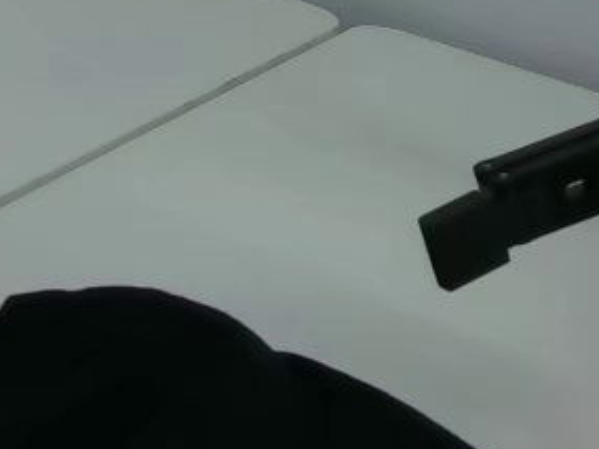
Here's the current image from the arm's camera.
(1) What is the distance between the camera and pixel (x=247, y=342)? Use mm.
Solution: Approximately 441 mm.
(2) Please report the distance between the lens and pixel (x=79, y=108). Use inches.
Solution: Its depth is about 24.4 in.
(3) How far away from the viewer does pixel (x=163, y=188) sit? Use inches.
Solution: 22.1 in, roughly.
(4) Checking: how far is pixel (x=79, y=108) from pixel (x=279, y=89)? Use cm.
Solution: 12.8 cm
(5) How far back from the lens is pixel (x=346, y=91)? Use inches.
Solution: Its depth is about 28.4 in.
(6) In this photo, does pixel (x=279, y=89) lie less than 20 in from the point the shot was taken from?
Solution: No.
